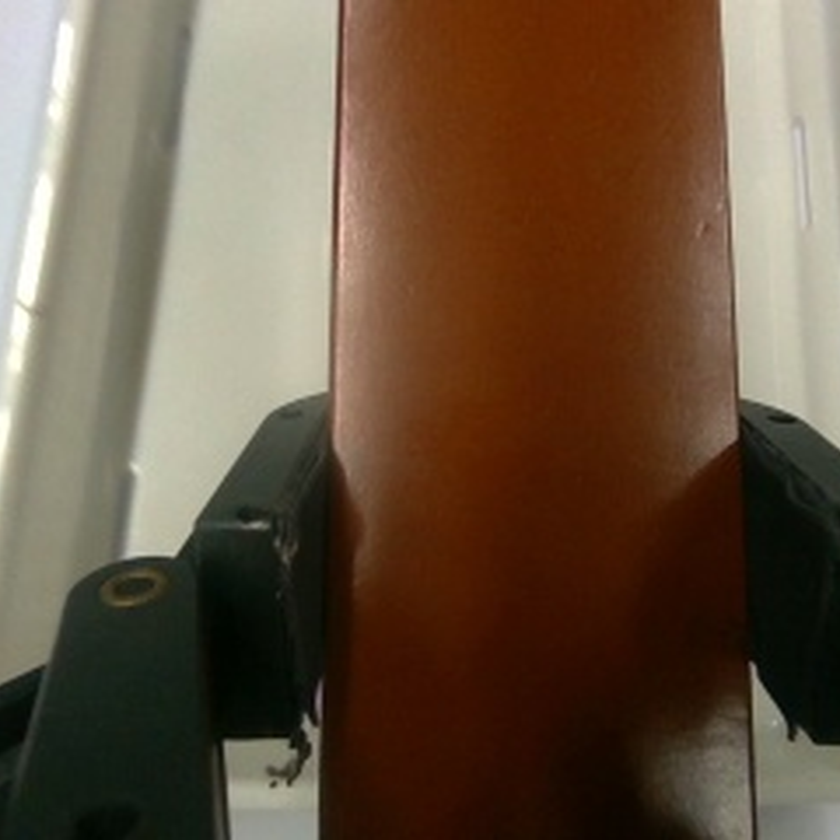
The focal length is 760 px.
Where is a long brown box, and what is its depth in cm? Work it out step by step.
Location: (540, 684)
Opposite edges: (334, 420), (733, 420)
Size in pixels = 733 - 334 = 399 px
Actual size: about 4.1 cm
Distance = focal length * actual size / size in pixels = 760 * 4.1 / 399 = 7.8 cm
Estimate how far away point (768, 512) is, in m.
0.07
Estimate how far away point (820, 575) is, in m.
0.07
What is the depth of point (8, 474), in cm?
13.8
